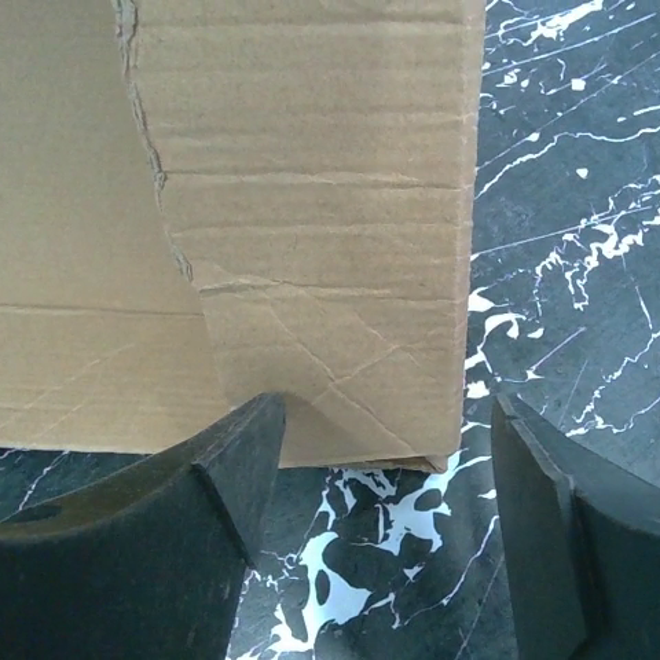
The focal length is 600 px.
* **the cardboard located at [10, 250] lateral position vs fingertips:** Left 13.6 cm
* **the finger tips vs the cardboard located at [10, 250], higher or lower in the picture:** Lower
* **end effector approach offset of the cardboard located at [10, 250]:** 8.0 cm
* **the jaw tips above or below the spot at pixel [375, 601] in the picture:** Above
